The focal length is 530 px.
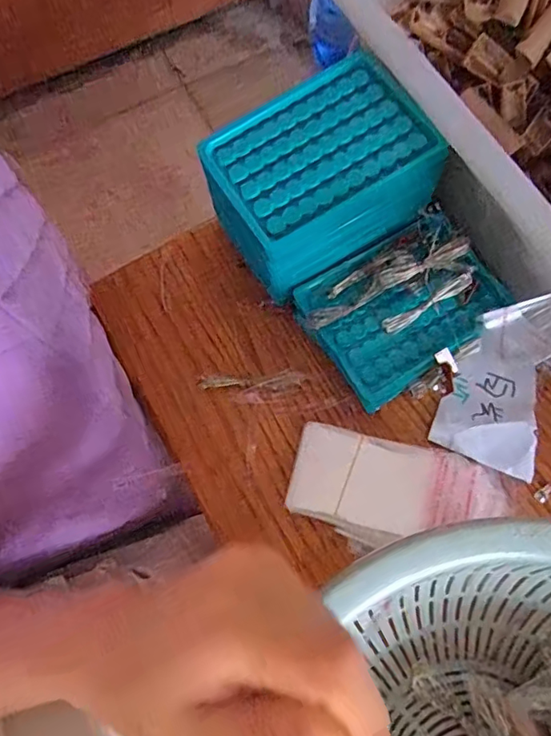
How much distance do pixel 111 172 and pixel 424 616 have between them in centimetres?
102.2

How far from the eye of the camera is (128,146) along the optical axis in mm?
1094

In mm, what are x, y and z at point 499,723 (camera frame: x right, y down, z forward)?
(123, 195, 293)

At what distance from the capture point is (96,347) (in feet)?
1.08

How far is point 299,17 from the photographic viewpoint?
1102 mm

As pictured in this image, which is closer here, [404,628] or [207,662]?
[207,662]

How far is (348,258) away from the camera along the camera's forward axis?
37.8 cm

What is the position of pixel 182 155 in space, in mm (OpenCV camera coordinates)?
(-189, -434, 1088)

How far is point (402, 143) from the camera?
328mm

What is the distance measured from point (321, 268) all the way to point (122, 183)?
838 mm

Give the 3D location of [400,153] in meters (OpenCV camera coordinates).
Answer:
(0.076, -0.131, 0.327)

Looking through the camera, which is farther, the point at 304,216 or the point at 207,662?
the point at 304,216

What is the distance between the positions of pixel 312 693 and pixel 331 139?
0.30m

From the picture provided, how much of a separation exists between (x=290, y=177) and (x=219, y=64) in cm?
96.2

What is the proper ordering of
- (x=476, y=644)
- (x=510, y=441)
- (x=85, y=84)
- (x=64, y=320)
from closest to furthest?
1. (x=64, y=320)
2. (x=476, y=644)
3. (x=510, y=441)
4. (x=85, y=84)

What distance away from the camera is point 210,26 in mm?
1113

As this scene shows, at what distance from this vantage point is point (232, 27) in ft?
3.71

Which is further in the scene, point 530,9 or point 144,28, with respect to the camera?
point 144,28

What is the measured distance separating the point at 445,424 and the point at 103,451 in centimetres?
22.4

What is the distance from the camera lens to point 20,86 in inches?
44.90

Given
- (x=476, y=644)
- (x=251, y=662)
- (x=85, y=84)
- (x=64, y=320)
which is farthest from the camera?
(x=85, y=84)

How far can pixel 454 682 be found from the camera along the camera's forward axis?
1.025 ft

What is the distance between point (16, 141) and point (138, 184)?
0.24m
